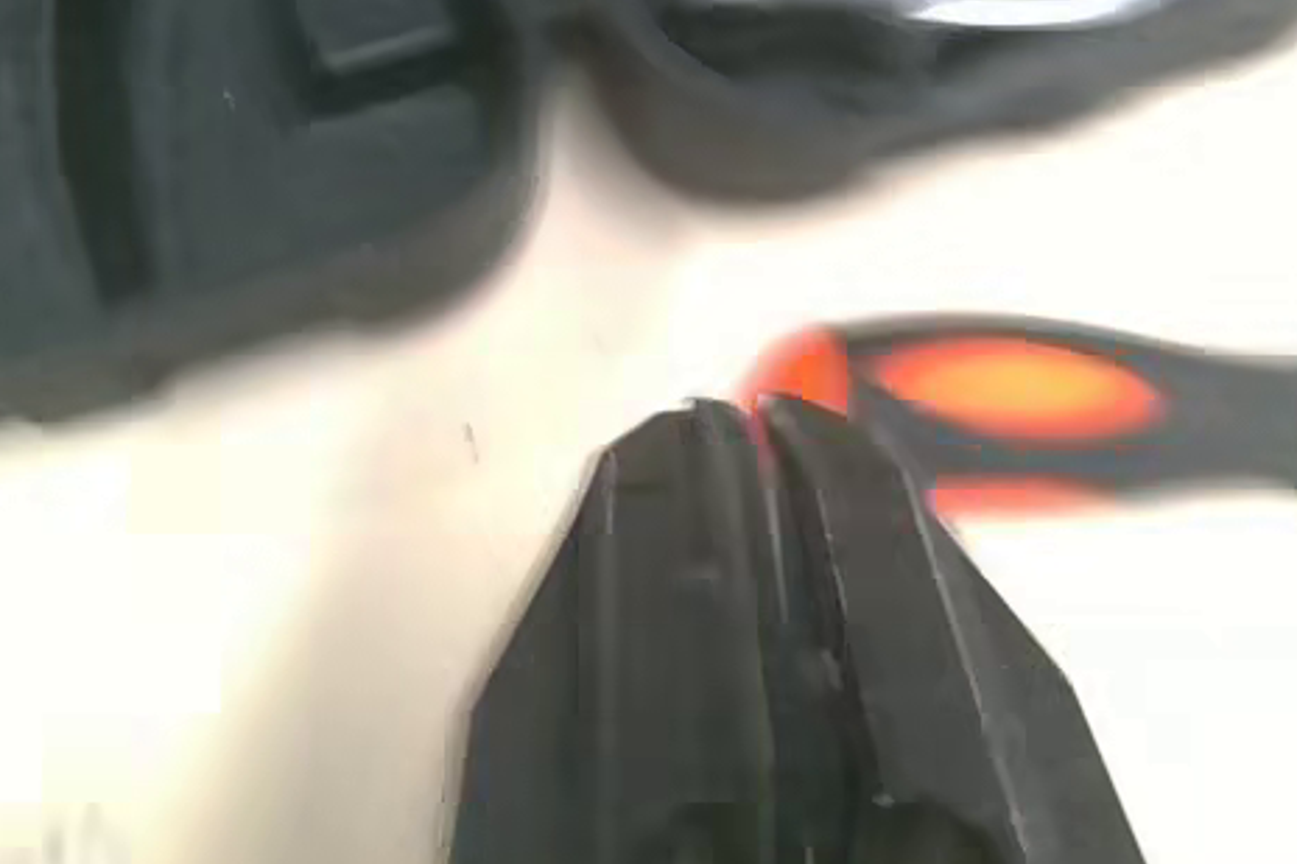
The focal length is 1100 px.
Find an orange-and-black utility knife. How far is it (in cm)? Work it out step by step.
Location: (1013, 415)
Edge pixels: (1108, 334), (1108, 499)
Apparent size = 499 - 334 = 165 px
Actual size ≈ 2.2 cm
Depth = focal length · actual size / apparent size = 1100 · 2.2 / 165 = 14.7 cm
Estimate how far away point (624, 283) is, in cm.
15.7
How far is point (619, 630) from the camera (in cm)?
6.4
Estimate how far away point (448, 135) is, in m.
0.15
